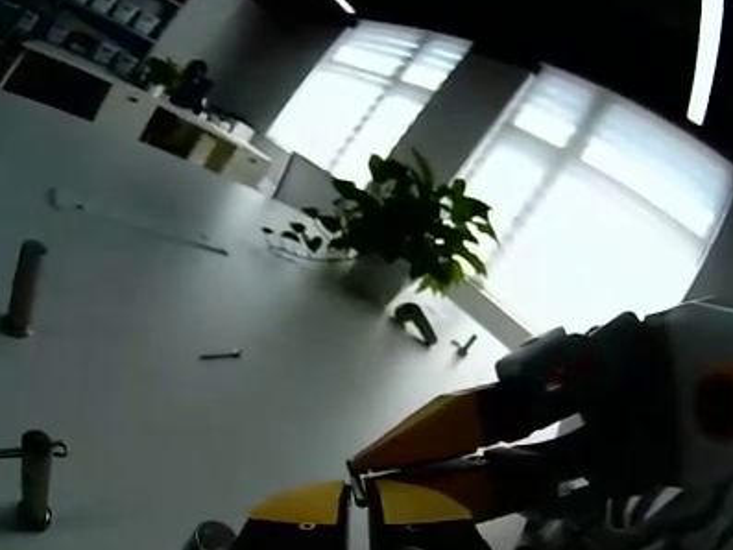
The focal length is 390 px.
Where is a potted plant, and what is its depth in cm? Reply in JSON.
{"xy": [408, 227], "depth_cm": 85.9}
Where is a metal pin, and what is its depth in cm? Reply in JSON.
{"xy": [19, 316], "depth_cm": 19.1}
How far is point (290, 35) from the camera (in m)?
4.29
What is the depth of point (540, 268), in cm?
234.6
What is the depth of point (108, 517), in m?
0.15
